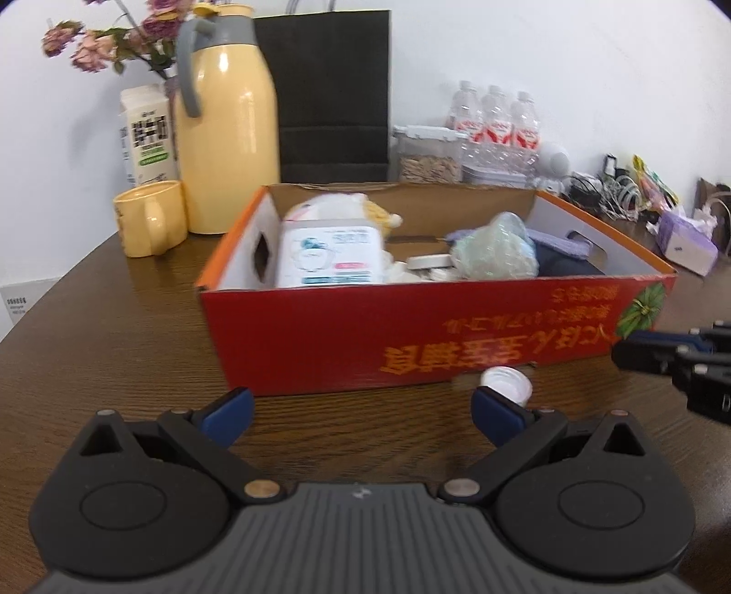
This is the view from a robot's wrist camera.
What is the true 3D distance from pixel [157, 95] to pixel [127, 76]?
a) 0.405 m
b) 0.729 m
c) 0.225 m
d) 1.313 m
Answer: c
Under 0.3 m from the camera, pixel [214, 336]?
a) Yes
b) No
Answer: a
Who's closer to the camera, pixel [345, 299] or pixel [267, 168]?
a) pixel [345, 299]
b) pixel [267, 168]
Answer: a
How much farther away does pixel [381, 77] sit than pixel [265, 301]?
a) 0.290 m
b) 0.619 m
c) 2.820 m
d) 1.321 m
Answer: a
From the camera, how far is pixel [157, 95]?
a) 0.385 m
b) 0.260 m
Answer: a
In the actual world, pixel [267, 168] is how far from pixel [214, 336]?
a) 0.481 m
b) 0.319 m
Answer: b
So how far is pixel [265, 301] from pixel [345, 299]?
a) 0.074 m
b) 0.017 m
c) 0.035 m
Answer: c
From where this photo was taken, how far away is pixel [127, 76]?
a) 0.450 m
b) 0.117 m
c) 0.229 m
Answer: a
